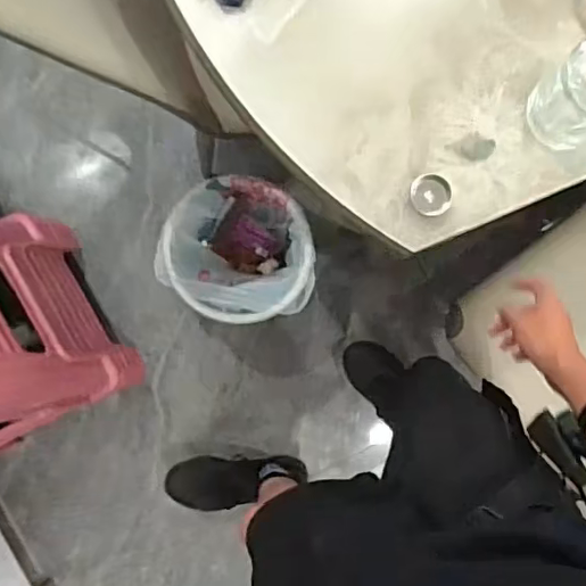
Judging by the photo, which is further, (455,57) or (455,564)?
(455,57)

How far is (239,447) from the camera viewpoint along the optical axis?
4.794 feet

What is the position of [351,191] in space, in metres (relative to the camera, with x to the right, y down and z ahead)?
(0.068, -0.112, 0.714)

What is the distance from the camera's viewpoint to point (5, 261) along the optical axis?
1177mm

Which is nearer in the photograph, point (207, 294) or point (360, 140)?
point (360, 140)

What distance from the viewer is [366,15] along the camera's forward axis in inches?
28.22

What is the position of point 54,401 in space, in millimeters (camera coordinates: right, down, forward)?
(-425, 201, 1226)

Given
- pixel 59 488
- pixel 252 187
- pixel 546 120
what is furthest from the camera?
pixel 59 488

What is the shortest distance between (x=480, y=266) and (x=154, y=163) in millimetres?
777

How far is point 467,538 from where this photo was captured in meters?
0.426

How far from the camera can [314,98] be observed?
71.5 centimetres

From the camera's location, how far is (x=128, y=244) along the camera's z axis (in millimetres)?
1509

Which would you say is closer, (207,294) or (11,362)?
(11,362)

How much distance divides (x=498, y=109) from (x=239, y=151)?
27.54 inches

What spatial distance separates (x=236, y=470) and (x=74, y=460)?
15.72 inches

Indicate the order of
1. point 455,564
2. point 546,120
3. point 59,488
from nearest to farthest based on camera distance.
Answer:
point 455,564
point 546,120
point 59,488

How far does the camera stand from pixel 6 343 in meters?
1.093

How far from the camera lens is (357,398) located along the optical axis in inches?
56.95

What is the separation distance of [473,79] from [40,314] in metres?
0.855

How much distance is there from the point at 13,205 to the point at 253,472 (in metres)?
0.791

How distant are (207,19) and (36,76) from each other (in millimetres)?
945

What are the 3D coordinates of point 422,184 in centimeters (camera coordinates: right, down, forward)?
(14.9, -12.1, 71.1)

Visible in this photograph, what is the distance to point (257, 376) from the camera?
1.471 meters
